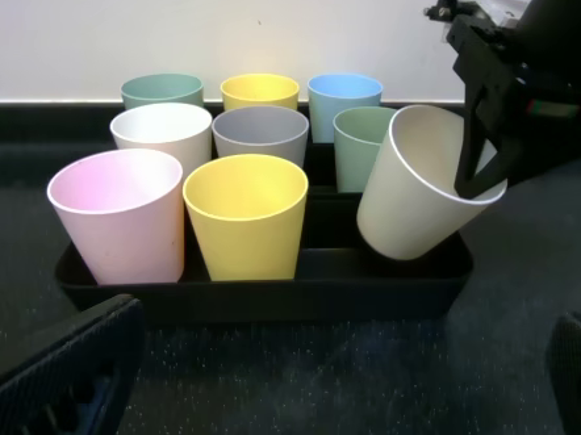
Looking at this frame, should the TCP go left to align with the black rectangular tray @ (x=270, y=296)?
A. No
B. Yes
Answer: B. Yes
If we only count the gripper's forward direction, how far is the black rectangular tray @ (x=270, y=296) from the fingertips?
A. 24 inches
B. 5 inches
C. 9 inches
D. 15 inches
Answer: B. 5 inches
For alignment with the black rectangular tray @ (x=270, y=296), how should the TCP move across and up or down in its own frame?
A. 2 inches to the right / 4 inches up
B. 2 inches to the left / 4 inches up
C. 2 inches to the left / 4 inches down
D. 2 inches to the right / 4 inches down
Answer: C. 2 inches to the left / 4 inches down
